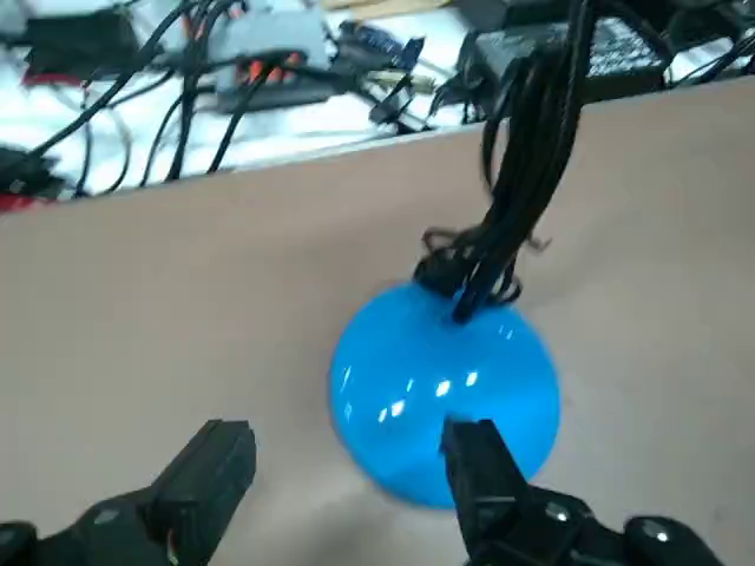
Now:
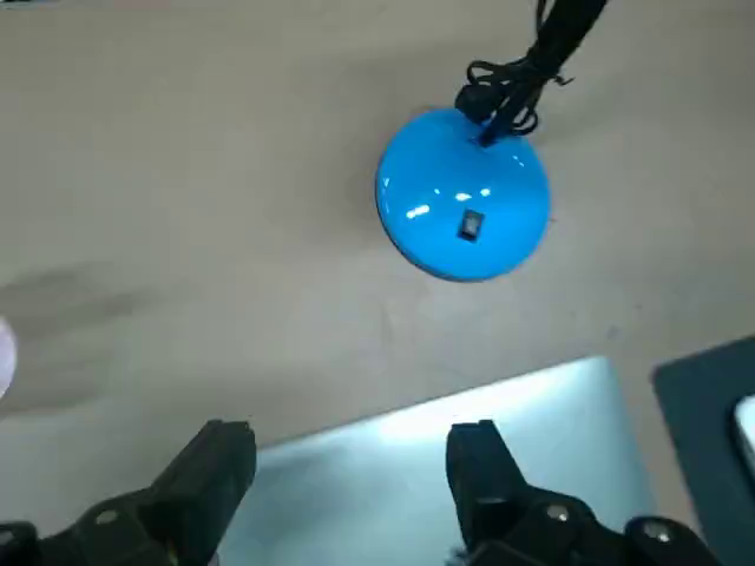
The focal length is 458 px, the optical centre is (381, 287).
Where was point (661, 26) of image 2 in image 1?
[633, 171]
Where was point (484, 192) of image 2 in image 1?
[469, 380]
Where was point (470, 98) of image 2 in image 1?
[429, 274]
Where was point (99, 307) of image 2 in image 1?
out of view
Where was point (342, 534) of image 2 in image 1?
out of view
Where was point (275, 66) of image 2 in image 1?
[206, 256]
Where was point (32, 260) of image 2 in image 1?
out of view
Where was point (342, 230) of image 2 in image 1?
[287, 451]
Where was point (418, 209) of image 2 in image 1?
[385, 412]
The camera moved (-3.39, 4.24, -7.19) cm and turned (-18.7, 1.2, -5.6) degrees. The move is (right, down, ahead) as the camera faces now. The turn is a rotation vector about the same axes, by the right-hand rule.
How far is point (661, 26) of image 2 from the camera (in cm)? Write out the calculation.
Match in image 1: (633, 171)
Lens distortion: small
With the camera's turn undone = (633, 171) rotated by (18.7, -1.2, 5.6) degrees = (674, 24)
Parallax in x = 674 − 661 = 13 px
Pixels from centre = 674 − 381 = 293 px
Depth = (focal length × move right − pixels from centre × move ahead) ÷ parallax = (458 × (-3.39) − 293 × (-7.19)) ÷ 13 = (-1552.62 − (-2106.67)) ÷ 13 = 554.05 ÷ 13 = 42.6 cm
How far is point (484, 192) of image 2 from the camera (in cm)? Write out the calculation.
Match in image 1: (469, 380)
Lens distortion: small
With the camera's turn undone = (469, 380) rotated by (18.7, -1.2, 5.6) degrees = (456, 237)
Parallax in y = 237 − 192 = 45 px
Pixels from centre = 237 − 287 = -50 px
Depth = (focal length × move down − pixels from centre × move ahead) ÷ parallax = (458 × 4.24 − (-50) × (-7.19)) ÷ 45 = (1941.92 − 359.5) ÷ 45 = 1582.42 ÷ 45 = 35.2 cm
